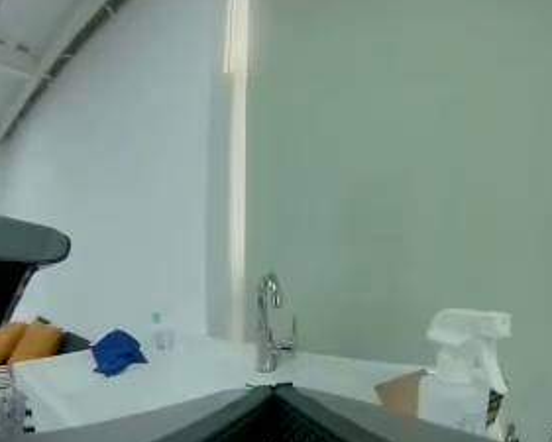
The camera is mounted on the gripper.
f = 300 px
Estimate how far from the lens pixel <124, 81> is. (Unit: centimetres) Looking through the camera, pixel <124, 81> is about 139.9 cm away.
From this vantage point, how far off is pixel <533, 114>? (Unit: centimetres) Pixel <533, 114> has a depth from the camera of 63.7 cm.
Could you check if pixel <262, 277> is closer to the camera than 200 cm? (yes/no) yes
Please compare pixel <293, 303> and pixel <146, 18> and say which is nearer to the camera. Comparing how far pixel <293, 303> and pixel <146, 18> are from the camera, the nearer is pixel <293, 303>.
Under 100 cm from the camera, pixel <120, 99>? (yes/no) no
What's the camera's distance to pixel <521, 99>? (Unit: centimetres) In this image, the depth of pixel <521, 99> is roughly 65.5 cm.
